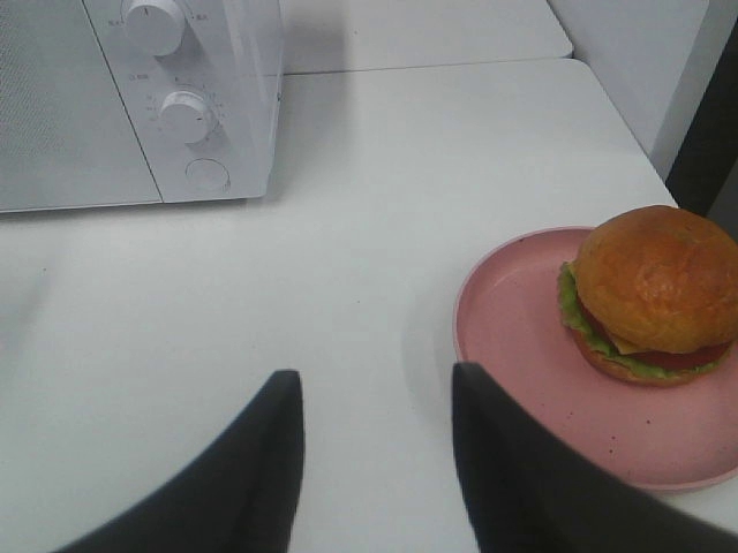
[request] Tell me how far into the scene the point at (546, 262) sits, measured from the camera.
[reply] Its depth is about 460 millimetres.
[request] What distance separates the point at (521, 346) from the camera?
[reply] It's about 415 millimetres away.
[request] Tell me: the point at (702, 318) or the point at (240, 356), which is nearer the camera?
[reply] The point at (702, 318) is nearer.
[request] Need the closer of the point at (526, 383) and the point at (225, 179) to the camera.
[reply] That would be the point at (526, 383).
[request] Quick check: how far is the point at (225, 179) from the point at (526, 383)?
[reply] I get 292 millimetres.
